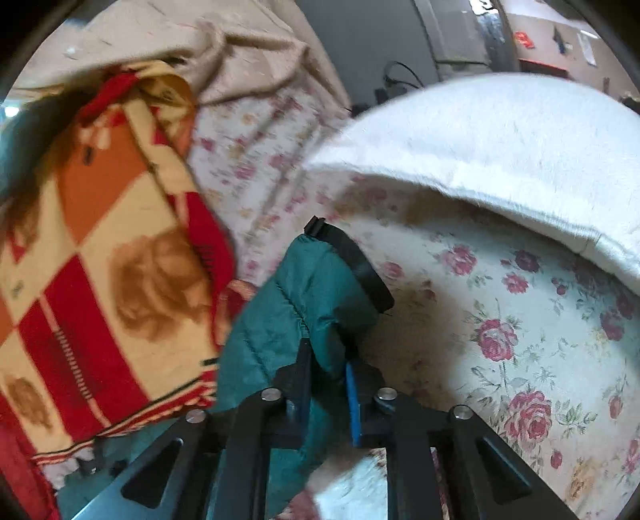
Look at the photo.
The direct distance between the white pillow @ (500,148) and the point at (285,244) works out to 23 cm.
The z-distance from the camera to the flowered sheet @ (520,340) is 11 cm.
The z-distance from the camera to the white pillow @ (500,148) is 9 cm.
The picture puts the point at (123,216) at a depth of 25 cm.
The point at (392,425) has a depth from the camera of 6 cm.
Measured from the camera, the point at (301,195) is 32 cm away.
